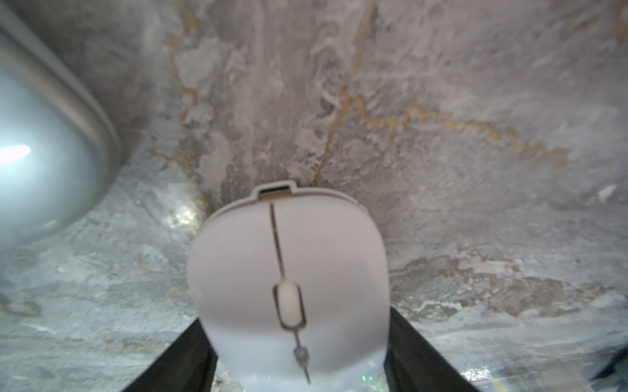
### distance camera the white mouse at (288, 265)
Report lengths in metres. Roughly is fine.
0.06 metres, roughly.

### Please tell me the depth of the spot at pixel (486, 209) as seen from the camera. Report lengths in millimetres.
Around 76 millimetres.

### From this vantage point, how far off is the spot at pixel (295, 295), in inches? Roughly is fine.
Its depth is about 2 inches.

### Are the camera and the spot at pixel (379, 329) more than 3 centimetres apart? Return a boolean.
True

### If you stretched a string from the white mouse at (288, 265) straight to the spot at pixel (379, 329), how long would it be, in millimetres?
34 millimetres or so.

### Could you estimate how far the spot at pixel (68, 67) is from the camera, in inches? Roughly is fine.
It's 2 inches away.

